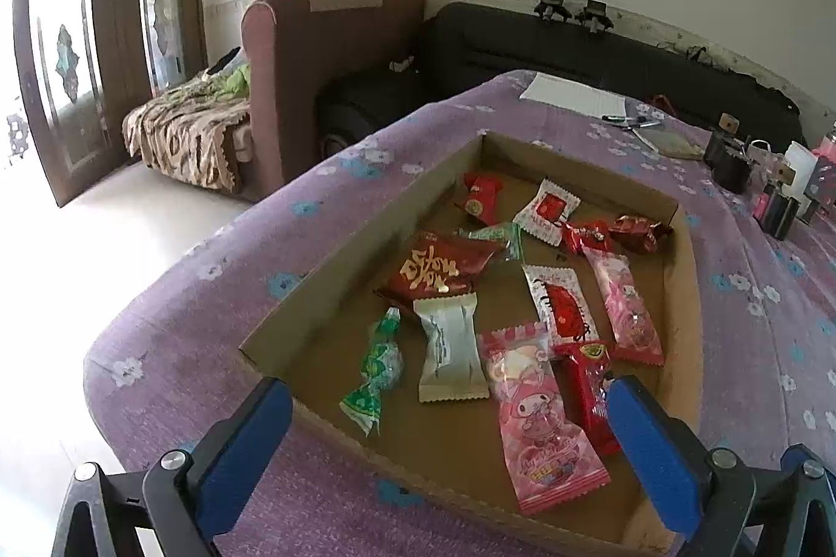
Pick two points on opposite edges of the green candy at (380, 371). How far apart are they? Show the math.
Physical span ≈ 1.9 cm
Edges: (361, 364), (398, 379)
Span in pixels = √((398 − 361)² + (379 − 364)²) = 40 px
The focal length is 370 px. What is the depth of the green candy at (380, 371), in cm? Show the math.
Depth = focal length × physical span ÷ span in pixels = 370 × 1.9 ÷ 40 = 17.6 cm
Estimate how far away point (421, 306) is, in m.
0.201
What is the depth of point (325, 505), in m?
0.130
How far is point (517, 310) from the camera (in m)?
0.226
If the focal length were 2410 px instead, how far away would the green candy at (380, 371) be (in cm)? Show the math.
Depth = focal length × physical span ÷ span in pixels = 2410 × 1.9 ÷ 40 = 114.5 cm
